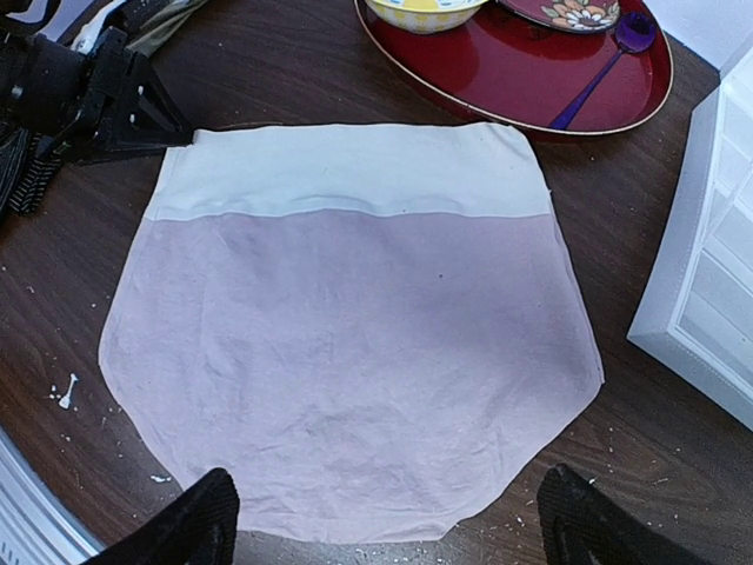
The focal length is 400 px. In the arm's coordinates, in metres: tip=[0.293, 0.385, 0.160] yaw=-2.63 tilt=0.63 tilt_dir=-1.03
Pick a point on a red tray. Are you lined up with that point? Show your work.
Red tray: pixel (506, 70)
Where the gripper would land if lowered straight down: (391, 423)
Offset right in the image ≈ 0.099 m
Offset up in the image ≈ 0.261 m
Image right, in the arm's axes = (cos(yaw), sin(yaw)) = (cos(-2.63), sin(-2.63)) = (-0.872, -0.490)
Image up, in the arm's axes = (-sin(yaw), cos(yaw)) = (0.490, -0.872)
Move = offset right · image right + offset up · image up = 0.099 · (-0.872, -0.490) + 0.261 · (0.490, -0.872) = (0.042, -0.276) m
New position = tip + move = (0.293, 0.385) + (0.042, -0.276) = (0.335, 0.109) m
Distance to move = √(0.042² + (-0.276)²) = 0.279 m
Lined up (within 0.02 m)? 0.279 ≥ 0.02, so no
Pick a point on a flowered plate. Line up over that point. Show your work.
Flowered plate: pixel (577, 17)
Where the gripper would land if lowered straight down: (391, 423)
Offset right in the image ≈ 0.184 m
Offset up in the image ≈ 0.335 m
Image right, in the arm's axes = (cos(yaw), sin(yaw)) = (cos(-2.63), sin(-2.63)) = (-0.872, -0.490)
Image up, in the arm's axes = (-sin(yaw), cos(yaw)) = (0.490, -0.872)
Move = offset right · image right + offset up · image up = 0.184 · (-0.872, -0.490) + 0.335 · (0.490, -0.872) = (0.004, -0.382) m
New position = tip + move = (0.293, 0.385) + (0.004, -0.382) = (0.297, 0.003) m
Distance to move = √(0.004² + (-0.382)²) = 0.382 m
Lined up to begin with (within 0.02 m)? 0.382 ≥ 0.02, so no
